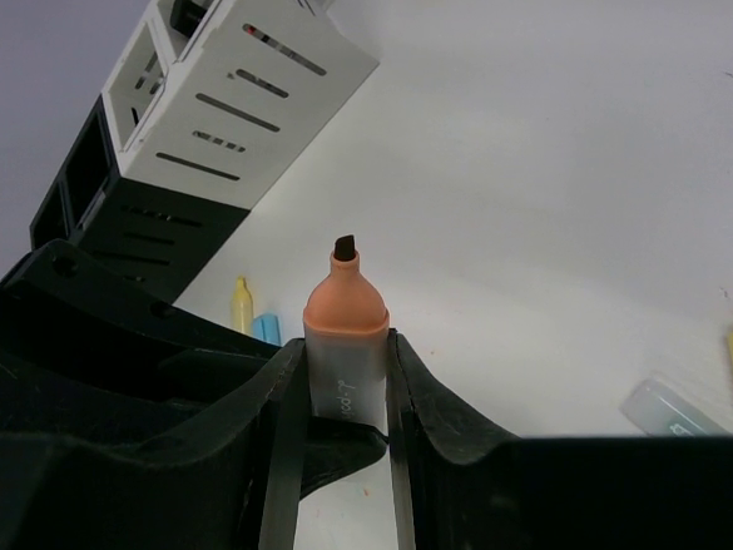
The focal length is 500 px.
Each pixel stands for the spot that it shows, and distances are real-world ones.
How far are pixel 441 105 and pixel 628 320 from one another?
0.193 m

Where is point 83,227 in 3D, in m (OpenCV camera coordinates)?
(-0.243, -0.041, 0.421)

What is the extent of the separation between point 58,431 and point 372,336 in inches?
3.35

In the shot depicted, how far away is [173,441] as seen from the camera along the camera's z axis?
0.237 feet

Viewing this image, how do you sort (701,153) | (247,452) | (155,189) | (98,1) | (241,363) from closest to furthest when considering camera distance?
1. (247,452)
2. (241,363)
3. (701,153)
4. (155,189)
5. (98,1)

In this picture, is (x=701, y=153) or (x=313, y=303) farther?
(x=701, y=153)

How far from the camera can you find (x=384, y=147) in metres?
0.386

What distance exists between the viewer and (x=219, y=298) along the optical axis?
0.504m

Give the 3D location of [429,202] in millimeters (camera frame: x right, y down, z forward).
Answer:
(44, -51, 352)

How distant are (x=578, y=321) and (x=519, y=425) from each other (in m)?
0.070

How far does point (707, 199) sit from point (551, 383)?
0.123 meters

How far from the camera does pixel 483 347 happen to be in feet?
1.020

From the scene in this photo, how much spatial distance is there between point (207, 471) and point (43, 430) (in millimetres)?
97

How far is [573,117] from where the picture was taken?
0.293m

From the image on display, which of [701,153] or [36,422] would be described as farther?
[701,153]

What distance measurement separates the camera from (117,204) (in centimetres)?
40.9

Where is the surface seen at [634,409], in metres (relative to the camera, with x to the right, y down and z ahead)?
(0.137, 0.068, 0.249)

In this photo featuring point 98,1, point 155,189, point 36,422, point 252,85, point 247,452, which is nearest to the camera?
point 247,452

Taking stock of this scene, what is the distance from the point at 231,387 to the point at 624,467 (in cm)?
14.5

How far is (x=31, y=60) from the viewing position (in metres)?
0.574

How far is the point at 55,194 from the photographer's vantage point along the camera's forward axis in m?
0.485

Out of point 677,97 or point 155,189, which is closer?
point 677,97

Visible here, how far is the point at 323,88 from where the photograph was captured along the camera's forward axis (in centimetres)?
39.7
